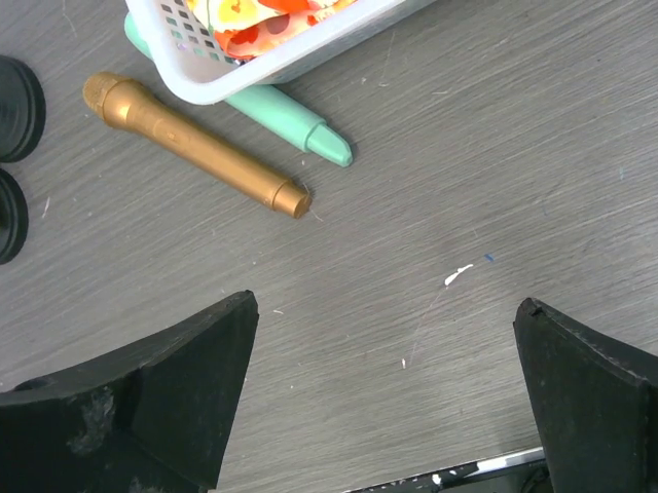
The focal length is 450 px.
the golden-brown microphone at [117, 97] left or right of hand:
left
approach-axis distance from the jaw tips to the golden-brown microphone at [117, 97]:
27cm
